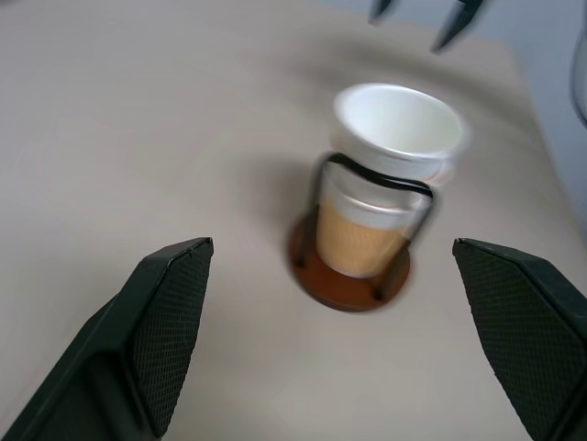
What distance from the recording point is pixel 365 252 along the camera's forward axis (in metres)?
0.253

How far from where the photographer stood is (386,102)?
230mm

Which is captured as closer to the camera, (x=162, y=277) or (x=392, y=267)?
(x=162, y=277)

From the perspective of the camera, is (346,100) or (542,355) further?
(346,100)

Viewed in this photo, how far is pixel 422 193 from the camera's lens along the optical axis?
0.213 m

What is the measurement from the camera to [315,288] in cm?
27.4

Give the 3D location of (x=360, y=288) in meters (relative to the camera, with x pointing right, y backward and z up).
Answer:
(0.052, -0.277, -0.050)

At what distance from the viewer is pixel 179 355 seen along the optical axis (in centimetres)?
7.7

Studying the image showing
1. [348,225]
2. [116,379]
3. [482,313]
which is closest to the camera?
[116,379]

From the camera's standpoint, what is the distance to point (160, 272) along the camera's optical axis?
7.1 centimetres

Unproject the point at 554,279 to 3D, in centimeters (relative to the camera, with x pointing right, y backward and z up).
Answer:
(5.1, -7.0, -1.1)

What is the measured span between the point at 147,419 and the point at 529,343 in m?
0.074

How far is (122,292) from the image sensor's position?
6.6cm

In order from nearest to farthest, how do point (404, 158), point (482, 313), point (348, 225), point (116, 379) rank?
point (116, 379) → point (482, 313) → point (404, 158) → point (348, 225)

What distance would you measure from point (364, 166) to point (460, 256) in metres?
0.114

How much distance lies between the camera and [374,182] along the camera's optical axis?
0.205 m

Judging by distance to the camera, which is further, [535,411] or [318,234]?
[318,234]

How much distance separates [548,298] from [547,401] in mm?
19

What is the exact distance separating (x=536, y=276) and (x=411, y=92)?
0.187m

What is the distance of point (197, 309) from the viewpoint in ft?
0.298

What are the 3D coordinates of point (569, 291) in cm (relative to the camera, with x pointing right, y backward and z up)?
(5.2, -6.7, -1.3)

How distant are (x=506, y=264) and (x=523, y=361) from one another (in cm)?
2.0

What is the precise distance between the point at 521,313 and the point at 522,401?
1.8 cm
